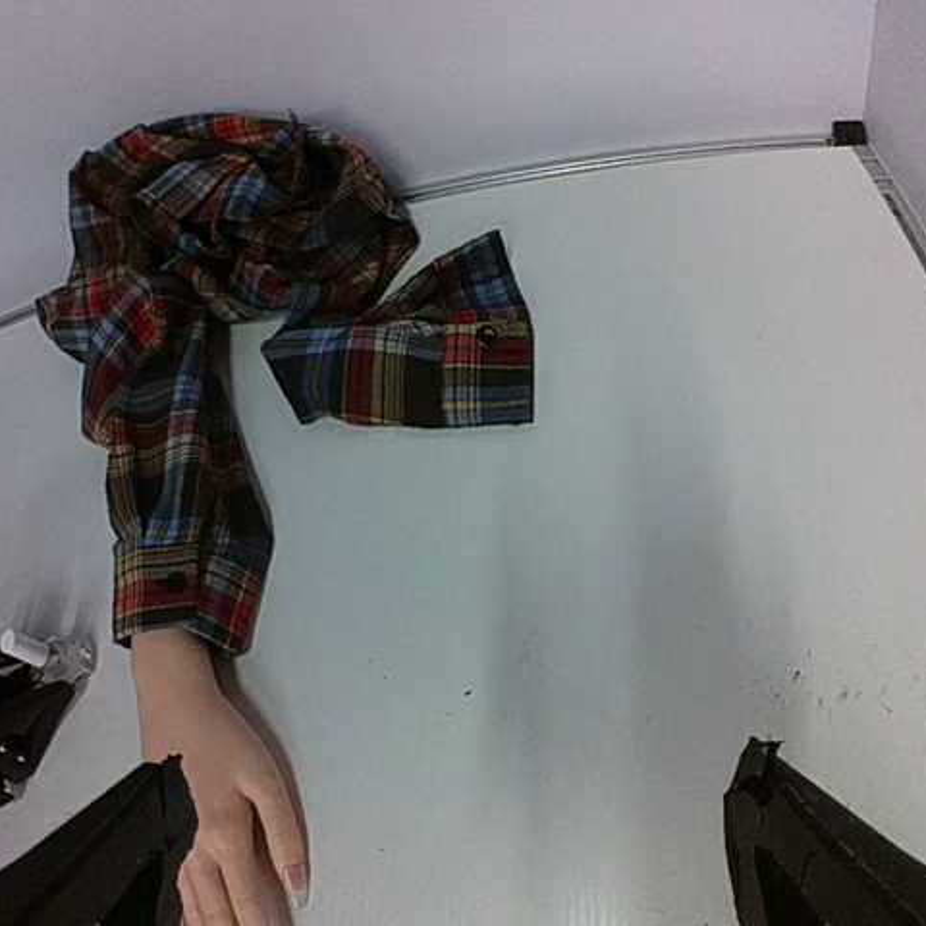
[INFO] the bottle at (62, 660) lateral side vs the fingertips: left
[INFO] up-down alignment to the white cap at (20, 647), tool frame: 16.7 centimeters down
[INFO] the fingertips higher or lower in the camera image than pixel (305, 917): higher
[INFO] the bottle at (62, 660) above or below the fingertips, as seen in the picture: above
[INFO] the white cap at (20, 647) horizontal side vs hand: left
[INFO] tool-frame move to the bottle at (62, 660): 26.6 centimeters left, 19.5 centimeters down and 21.5 centimeters forward
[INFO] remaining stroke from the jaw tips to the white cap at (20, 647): 19.4 centimeters
